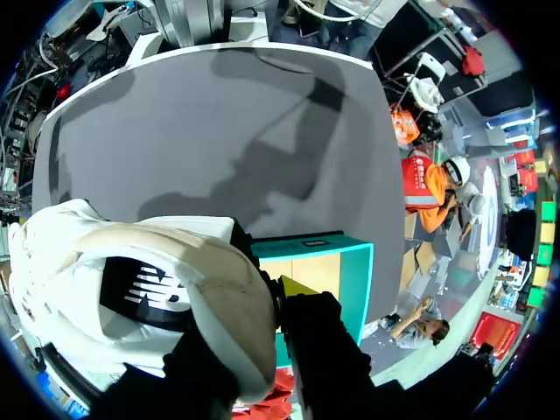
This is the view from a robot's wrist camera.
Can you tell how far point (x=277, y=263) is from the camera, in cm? 45.3 centimeters
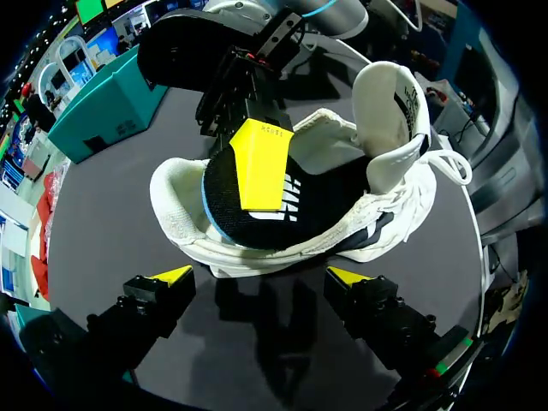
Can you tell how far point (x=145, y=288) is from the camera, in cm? 6.2 centimeters
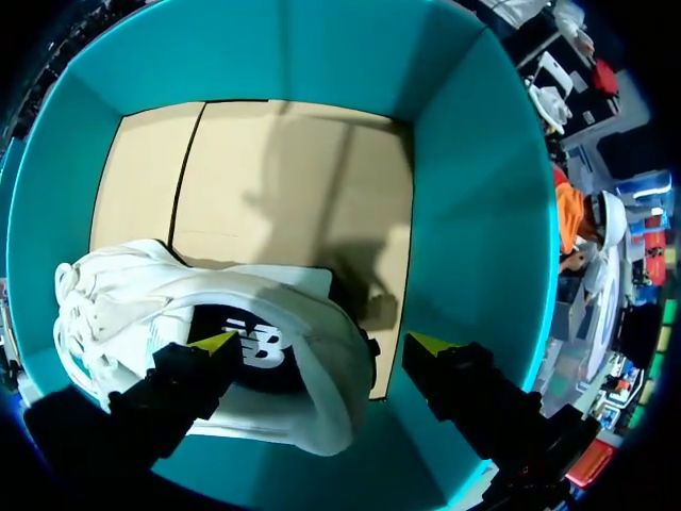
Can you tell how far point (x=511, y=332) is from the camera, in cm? 7.0 centimeters
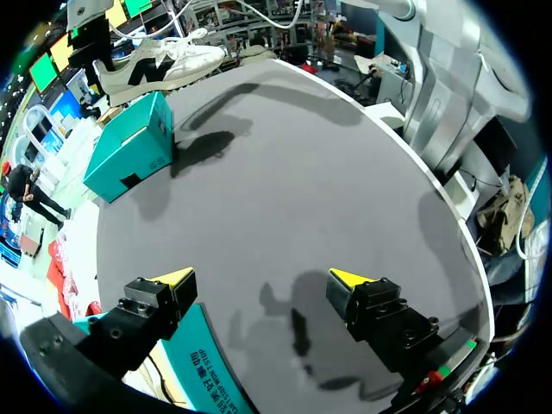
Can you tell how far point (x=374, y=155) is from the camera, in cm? 39.6 centimeters
